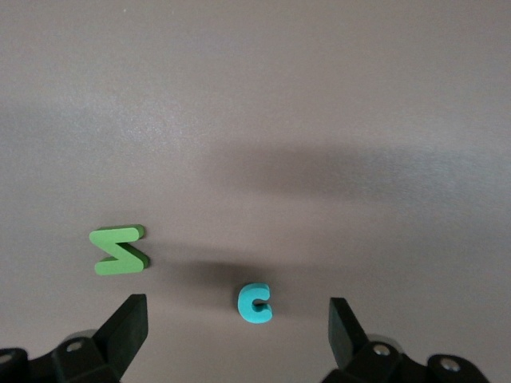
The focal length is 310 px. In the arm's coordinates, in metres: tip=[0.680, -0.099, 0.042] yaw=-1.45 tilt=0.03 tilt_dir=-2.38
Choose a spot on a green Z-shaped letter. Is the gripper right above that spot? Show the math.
Green Z-shaped letter: pixel (126, 259)
Going straight down, the gripper lands at: (241, 281)
Gap right in the picture ~ -0.073 m
Gap up in the picture ~ 0.019 m
Picture right, in the arm's axes = (cos(yaw), sin(yaw)) = (cos(-1.45), sin(-1.45)) = (0.121, -0.993)
Picture up, in the arm's axes = (-sin(yaw), cos(yaw)) = (0.993, 0.121)
Move = gap right * picture right + gap up * picture up = -0.073 * (0.121, -0.993) + 0.019 * (0.993, 0.121) = (0.010, 0.075) m
Goal = tip + move = (0.680, -0.099) + (0.010, 0.075) = (0.690, -0.024) m
Distance to move = sqrt(0.010**2 + 0.075**2) = 0.076 m
Lined up (within 0.02 m)? 0.076 >= 0.02, so no
